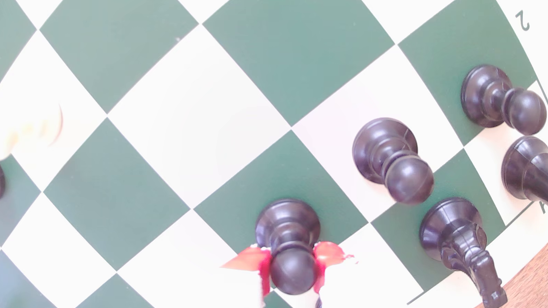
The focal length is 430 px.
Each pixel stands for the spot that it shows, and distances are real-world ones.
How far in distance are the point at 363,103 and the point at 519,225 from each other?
0.073 metres

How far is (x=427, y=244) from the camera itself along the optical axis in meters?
0.119

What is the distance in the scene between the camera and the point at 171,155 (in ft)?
0.376

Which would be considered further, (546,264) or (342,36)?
(546,264)

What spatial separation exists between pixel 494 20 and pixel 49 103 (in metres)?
0.132

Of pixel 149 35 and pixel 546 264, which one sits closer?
pixel 149 35

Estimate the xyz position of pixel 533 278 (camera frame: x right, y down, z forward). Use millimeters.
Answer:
(103, 48, 131)

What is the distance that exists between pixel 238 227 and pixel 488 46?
0.091 meters

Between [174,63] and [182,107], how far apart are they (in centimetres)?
1.2

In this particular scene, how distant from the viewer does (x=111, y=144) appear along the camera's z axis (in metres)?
0.114

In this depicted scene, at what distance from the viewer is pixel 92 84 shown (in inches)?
4.27

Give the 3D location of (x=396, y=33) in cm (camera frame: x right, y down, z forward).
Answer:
(3.2, -3.2, 10.5)

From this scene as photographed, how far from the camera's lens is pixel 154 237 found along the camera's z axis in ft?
0.402

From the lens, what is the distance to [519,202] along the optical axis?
4.72 inches

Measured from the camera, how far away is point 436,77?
10.8 cm

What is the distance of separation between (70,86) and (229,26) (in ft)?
0.160

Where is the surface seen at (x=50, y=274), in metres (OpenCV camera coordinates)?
(-0.080, 0.042, 0.128)

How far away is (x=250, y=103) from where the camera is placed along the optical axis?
0.363 ft

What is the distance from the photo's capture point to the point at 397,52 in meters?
0.106

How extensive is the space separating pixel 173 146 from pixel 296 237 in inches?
1.64
